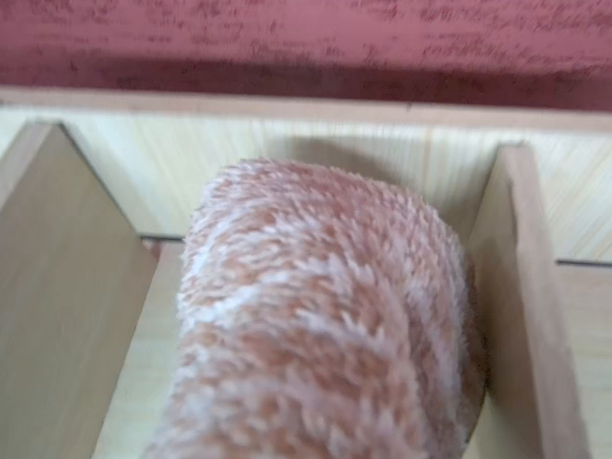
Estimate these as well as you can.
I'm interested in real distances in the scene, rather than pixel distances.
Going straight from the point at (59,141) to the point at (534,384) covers 7.3 in.
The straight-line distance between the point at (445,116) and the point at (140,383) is 7.7 in.
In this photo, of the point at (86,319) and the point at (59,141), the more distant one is the point at (86,319).
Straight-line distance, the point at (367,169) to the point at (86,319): 5.6 in.
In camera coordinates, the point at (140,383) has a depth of 8.9 in.
